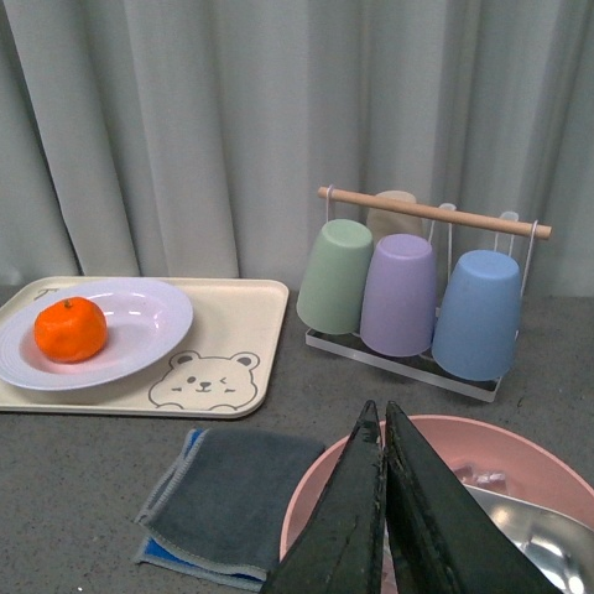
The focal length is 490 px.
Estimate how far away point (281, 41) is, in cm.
54.3
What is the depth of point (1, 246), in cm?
71.2
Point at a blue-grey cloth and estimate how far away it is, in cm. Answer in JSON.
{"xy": [212, 516], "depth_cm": 39.1}
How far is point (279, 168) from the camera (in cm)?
62.8
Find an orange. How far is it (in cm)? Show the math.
Position in the image: (69, 328)
Endpoints: (56, 302), (85, 358)
Size in pixels = sqrt((85 - 56)^2 + (358 - 302)^2) = 63 px
Real size ≈ 7.2 cm
Depth = focal length * real size / size in pixels = 490 * 7.2 / 63 = 56.0 cm
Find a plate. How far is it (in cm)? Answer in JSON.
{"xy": [149, 314], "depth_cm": 64.6}
